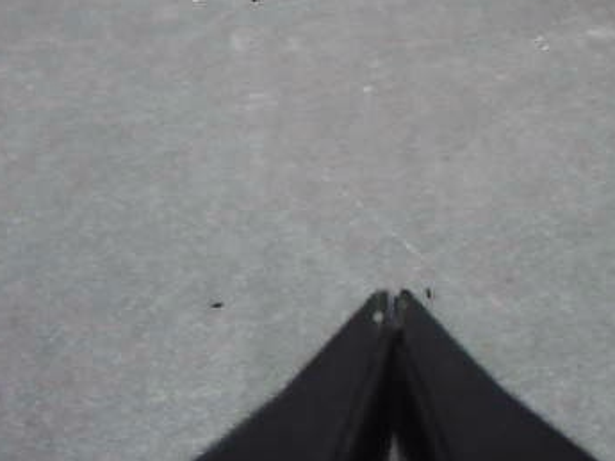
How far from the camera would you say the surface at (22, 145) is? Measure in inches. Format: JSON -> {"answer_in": 14.7}
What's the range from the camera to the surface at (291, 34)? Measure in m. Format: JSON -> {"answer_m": 0.431}
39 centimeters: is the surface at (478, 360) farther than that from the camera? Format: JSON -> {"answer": false}
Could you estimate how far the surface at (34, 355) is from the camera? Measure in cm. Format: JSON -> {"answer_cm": 27.9}
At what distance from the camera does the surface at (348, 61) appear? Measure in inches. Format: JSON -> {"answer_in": 15.9}
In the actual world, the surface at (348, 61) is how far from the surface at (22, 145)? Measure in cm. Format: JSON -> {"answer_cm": 15.6}
